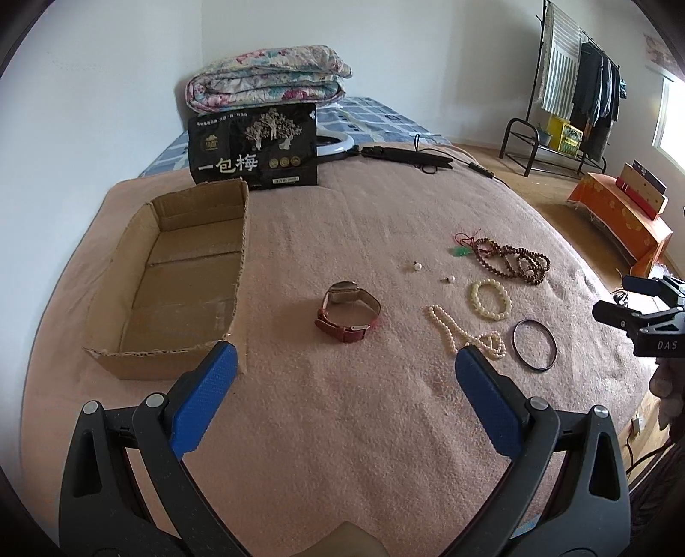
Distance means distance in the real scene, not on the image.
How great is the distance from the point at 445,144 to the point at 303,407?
77.2 cm

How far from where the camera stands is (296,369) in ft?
0.72

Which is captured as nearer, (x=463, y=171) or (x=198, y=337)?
(x=198, y=337)

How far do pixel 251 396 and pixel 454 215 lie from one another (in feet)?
1.28

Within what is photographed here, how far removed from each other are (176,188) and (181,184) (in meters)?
0.02

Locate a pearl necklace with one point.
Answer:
(464, 331)

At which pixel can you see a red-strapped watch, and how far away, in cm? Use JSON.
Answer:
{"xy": [347, 312], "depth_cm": 26.7}

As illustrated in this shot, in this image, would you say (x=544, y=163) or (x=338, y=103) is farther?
(x=544, y=163)

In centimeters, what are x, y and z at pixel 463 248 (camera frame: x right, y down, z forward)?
(16.7, -3.0, 34.2)

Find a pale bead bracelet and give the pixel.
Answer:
(491,299)

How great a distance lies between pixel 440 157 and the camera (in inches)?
21.46

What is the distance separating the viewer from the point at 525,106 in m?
1.58

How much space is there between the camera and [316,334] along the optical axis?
0.25 m

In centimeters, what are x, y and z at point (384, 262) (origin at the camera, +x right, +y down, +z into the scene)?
(5.0, -0.9, 32.0)

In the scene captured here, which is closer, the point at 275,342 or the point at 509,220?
the point at 275,342

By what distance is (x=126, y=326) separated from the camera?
8.83 inches

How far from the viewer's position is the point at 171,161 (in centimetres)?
62.8

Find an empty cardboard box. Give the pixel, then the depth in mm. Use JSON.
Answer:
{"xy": [189, 223], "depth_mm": 355}

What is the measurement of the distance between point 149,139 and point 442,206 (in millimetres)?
922

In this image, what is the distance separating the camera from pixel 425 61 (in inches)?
51.64

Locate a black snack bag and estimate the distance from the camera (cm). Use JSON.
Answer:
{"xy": [253, 148], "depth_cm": 40.8}

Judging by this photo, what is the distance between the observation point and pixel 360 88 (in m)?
1.41

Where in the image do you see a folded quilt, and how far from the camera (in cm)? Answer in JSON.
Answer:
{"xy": [267, 79], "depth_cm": 89.6}
